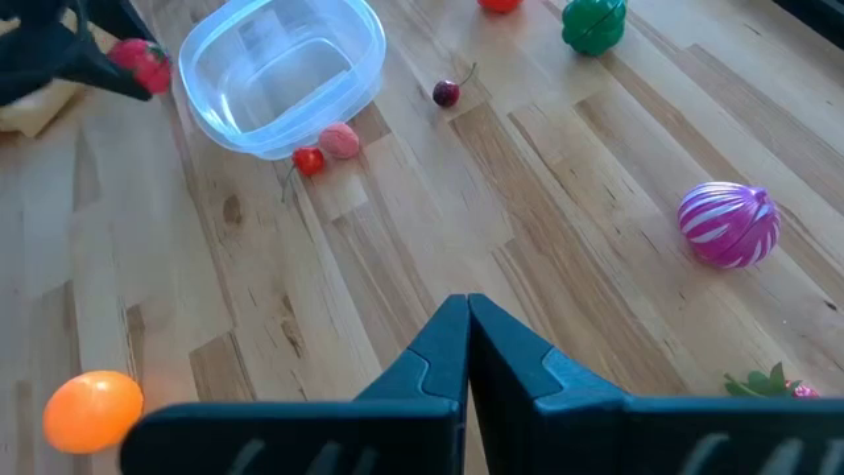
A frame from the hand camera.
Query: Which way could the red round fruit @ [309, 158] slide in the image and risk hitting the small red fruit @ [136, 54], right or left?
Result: left
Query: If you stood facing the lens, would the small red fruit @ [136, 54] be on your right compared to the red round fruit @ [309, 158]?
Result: yes
